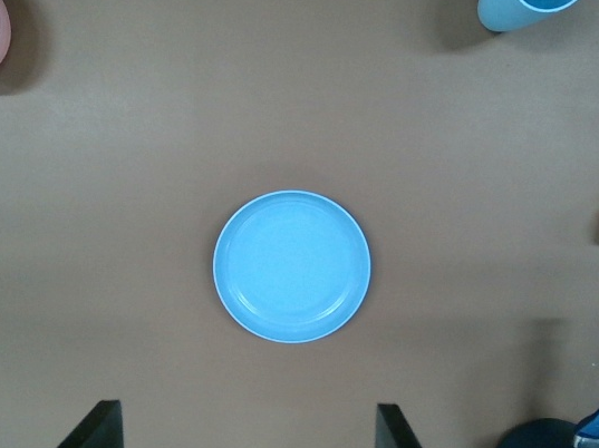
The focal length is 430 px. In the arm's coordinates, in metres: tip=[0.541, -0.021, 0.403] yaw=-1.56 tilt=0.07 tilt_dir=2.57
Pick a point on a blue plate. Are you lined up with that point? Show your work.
Blue plate: at (292, 255)
Spot straight below the gripper: (283, 247)
Error right in the image ≈ 0.013 m
Error up in the image ≈ -0.011 m
Image right, in the arm's axes = (cos(yaw), sin(yaw)) = (cos(-1.56), sin(-1.56)) = (0.011, -1.000)
Image up, in the arm's axes = (-sin(yaw), cos(yaw)) = (1.000, 0.011)
Move = error right × image right + error up × image up = 0.013 × (0.011, -1.000) + (-0.011) × (1.000, 0.011) = (-0.011, -0.013) m
New position = tip + move = (0.541, -0.021) + (-0.011, -0.013) = (0.530, -0.034) m
Distance to move = √((-0.011)² + (-0.013)²) = 0.017 m
Lined up (within 0.02 m)? 0.017 < 0.02, so yes
